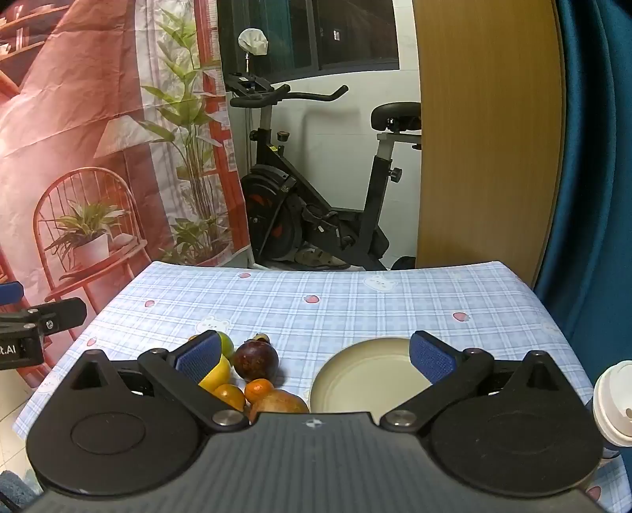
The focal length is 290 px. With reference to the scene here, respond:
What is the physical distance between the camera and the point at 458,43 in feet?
1.363

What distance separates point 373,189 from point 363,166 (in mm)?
339

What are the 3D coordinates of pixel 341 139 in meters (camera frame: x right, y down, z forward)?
(0.143, -0.565, 1.326)

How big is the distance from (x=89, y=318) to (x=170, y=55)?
3.371 ft

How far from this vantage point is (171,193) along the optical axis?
103.4 cm

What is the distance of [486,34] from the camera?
1.217ft

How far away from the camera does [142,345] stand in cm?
45.1

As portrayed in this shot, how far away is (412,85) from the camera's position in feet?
3.324

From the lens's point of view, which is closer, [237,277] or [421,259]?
[237,277]

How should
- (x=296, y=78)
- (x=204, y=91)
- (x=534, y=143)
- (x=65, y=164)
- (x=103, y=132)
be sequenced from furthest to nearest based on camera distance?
(x=296, y=78)
(x=204, y=91)
(x=103, y=132)
(x=65, y=164)
(x=534, y=143)

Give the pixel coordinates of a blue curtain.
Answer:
(593,158)

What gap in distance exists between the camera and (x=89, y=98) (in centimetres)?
65.1

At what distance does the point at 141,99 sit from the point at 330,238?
95.3 cm

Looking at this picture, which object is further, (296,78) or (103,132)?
(296,78)

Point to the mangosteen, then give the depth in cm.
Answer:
[256,360], 36.1 cm

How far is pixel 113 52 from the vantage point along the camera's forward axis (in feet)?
2.135

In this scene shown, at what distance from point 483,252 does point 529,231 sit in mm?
123

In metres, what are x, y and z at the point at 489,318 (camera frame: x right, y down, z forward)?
(0.306, 0.102, 0.436)

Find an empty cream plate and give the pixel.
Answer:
(367, 379)

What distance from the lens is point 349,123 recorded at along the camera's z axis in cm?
126.2

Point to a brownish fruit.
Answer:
[281,401]

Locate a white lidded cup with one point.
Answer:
(614, 407)
